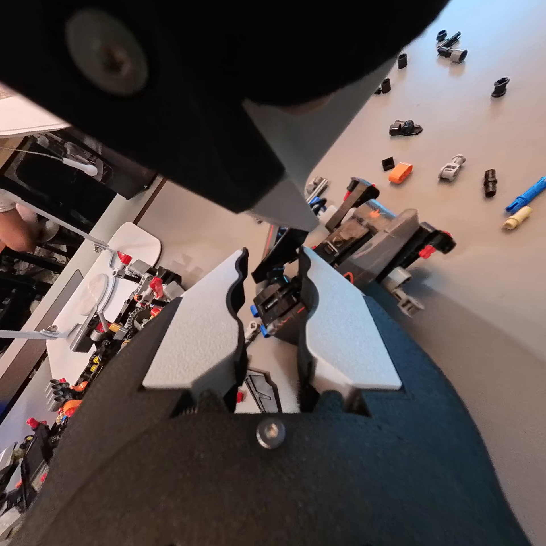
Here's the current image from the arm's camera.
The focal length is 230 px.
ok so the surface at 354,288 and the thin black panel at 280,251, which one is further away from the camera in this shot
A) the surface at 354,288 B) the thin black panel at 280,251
B) the thin black panel at 280,251
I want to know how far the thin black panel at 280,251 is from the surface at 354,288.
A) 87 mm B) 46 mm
B) 46 mm
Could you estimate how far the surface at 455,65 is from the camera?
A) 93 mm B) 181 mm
B) 181 mm
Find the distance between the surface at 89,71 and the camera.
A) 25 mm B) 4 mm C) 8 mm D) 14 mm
A) 25 mm
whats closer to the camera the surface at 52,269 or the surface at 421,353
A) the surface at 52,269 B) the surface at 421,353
B) the surface at 421,353
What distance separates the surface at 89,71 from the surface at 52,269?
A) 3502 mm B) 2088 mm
B) 2088 mm
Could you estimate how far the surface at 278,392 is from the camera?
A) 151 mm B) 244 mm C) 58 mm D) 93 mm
A) 151 mm
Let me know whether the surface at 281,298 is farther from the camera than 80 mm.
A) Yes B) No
A) Yes
